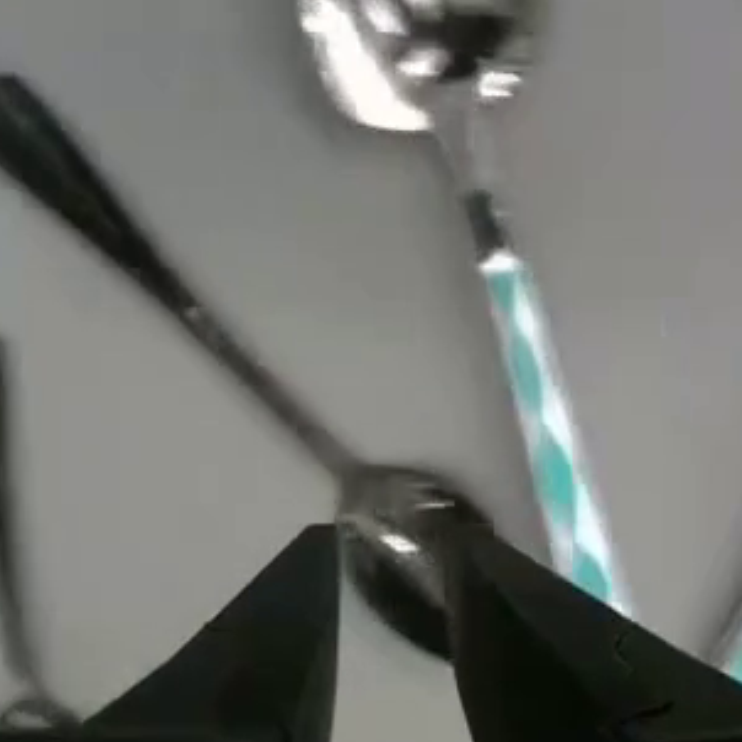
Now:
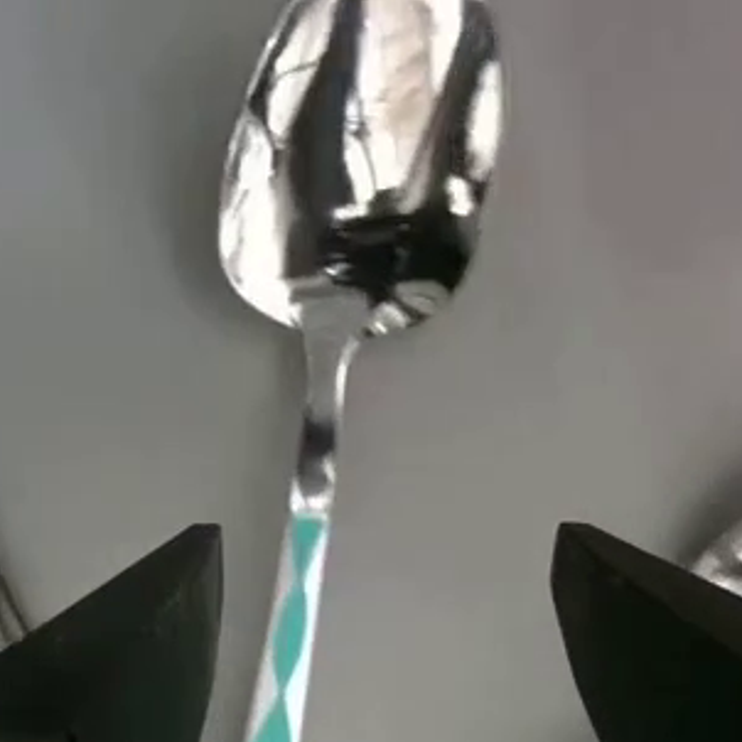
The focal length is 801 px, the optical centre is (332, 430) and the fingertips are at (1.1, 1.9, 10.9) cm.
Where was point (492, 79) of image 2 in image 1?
out of view
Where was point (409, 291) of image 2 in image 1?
[498, 55]
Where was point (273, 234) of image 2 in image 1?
[369, 70]
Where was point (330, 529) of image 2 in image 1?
[527, 269]
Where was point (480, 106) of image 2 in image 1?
out of view
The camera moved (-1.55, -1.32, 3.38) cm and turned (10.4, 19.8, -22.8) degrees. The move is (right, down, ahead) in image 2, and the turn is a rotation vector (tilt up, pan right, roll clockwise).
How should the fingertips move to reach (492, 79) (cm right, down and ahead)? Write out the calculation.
In image 1: out of view, so can't triangulate
Depth by eye ≈ 11.5 cm
Right of the camera = (x − centre x) × depth ÷ focal length = (492 − 332) × 11.5 ÷ 801 = 2.3 cm
Down from the camera = (y − centre y) × depth ÷ focal length = (79 − 430) × 11.5 ÷ 801 = -5.0 cm
From the fingertips = (right, down, depth) − fingertips = (2.3, -5.0, 11.5) − (1.1, 1.9, 10.9) = (1.2, -6.9, 0.6) cm
Would closing now pinch that exact spot? no
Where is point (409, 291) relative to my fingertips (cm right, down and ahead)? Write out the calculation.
In image 1: (498, 55)
Lens distortion: small
Corrected for the turn = (498, 55) rotated by (-10.4, -19.8, 22.8) degrees = (316, 259)
Disparity in x = 316 − 409 = -93 px
Pixels from centre = 316 − 332 = -16 px
Depth = (focal length × move right − pixels from centre × move ahead) ÷ disparity = (801 × (-1.55) − (-16) × 3.38) ÷ (-93) = (-1241.55 − (-54.08)) ÷ (-93) = -1187.47 ÷ (-93) = 12.8 cm
Right of the camera = (x − centre x) × depth ÷ focal length = (409 − 332) × 12.8 ÷ 801 = 1.2 cm
Down from the camera = (y − centre y) × depth ÷ focal length = (291 − 430) × 12.8 ÷ 801 = -2.2 cm
From the fingertips = (right, down, depth) − fingertips = (1.2, -2.2, 12.8) − (1.1, 1.9, 10.9) = (0.1, -4.1, 1.9) cm
Would closing now pinch that exact spot? no
